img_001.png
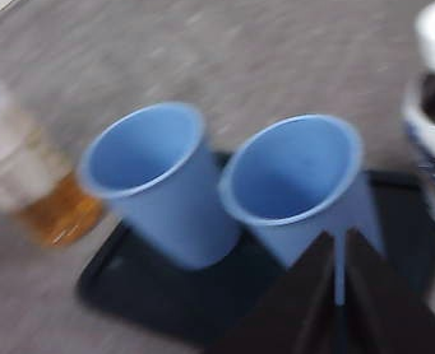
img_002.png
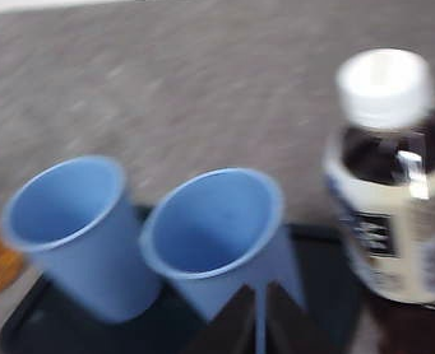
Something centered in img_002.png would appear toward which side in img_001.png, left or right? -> right
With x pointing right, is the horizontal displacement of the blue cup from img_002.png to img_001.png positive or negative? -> positive
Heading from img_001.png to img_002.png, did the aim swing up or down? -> up
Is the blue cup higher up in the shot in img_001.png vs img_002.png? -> yes
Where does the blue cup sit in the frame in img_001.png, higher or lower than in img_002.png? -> higher
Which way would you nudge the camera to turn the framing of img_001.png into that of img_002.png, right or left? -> right
